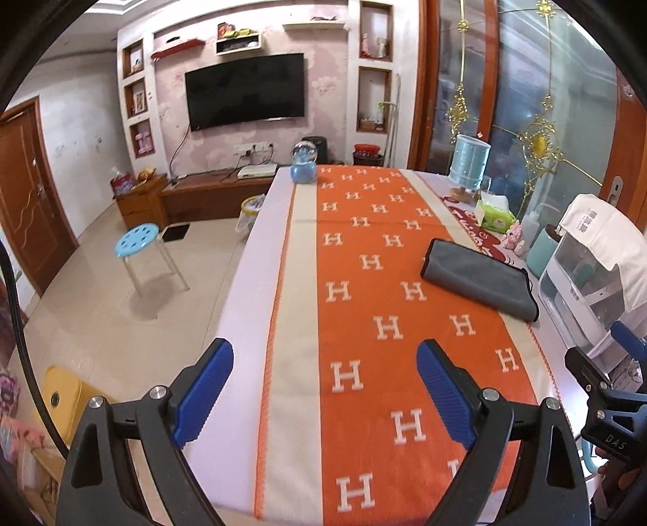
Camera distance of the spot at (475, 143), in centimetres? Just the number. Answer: 65.1
